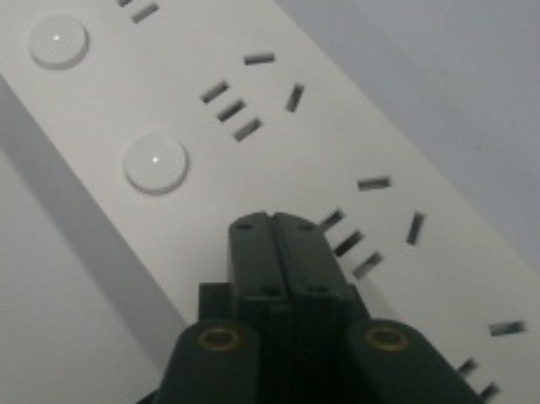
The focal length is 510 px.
Report the depth value at the round button seen at (59, 36). [cm]
roughly 12.6 cm
For my lab report, what is the width of the round button seen at (59, 36)? [cm]
roughly 1.5 cm
